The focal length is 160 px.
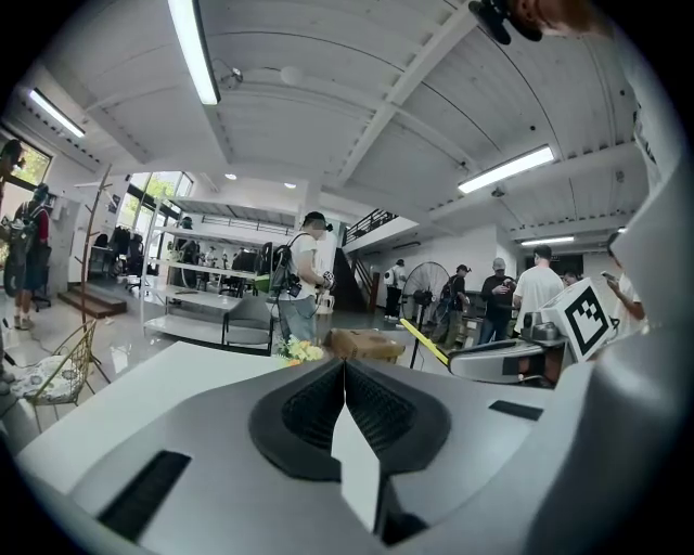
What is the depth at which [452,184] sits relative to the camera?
7.156 ft

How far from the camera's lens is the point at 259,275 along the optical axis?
113.3 centimetres

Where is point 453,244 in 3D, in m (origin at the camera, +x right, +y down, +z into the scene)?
(2.836, -0.934, 3.771)

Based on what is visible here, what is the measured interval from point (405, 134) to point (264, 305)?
2578 mm

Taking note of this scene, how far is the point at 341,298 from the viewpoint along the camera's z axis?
16.409ft

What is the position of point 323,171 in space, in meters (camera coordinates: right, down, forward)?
(-0.365, -1.844, 2.471)

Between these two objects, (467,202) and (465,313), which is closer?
(467,202)

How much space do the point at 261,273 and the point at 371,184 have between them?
2531 mm

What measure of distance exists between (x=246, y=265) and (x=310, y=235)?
2964 millimetres

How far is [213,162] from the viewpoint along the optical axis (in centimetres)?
192.4

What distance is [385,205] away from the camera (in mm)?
2869

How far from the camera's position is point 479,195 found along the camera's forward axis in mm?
2057

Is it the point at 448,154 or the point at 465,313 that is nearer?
the point at 448,154

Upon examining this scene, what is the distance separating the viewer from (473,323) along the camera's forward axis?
275.7 cm

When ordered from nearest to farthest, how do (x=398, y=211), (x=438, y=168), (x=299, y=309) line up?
(x=299, y=309)
(x=438, y=168)
(x=398, y=211)

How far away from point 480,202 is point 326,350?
3577mm

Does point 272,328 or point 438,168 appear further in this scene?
point 438,168

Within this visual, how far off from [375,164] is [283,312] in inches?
94.30

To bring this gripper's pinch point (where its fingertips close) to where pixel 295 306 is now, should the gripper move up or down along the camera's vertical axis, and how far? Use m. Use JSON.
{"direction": "down", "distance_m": 0.157}

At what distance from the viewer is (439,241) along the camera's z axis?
4.162 metres

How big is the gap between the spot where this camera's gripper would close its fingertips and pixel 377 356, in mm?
2180

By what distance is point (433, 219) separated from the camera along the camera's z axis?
312.4 centimetres

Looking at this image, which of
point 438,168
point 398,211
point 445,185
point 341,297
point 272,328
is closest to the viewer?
point 272,328

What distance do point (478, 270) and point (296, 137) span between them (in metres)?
4.318

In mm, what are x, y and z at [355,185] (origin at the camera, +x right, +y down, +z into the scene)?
(176, -1672, 2659)

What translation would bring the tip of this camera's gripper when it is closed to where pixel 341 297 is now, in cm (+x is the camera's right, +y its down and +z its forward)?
(-13.7, 48.8, 489.6)

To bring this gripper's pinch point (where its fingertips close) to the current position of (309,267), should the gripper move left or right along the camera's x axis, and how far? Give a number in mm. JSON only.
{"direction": "left", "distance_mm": 284}
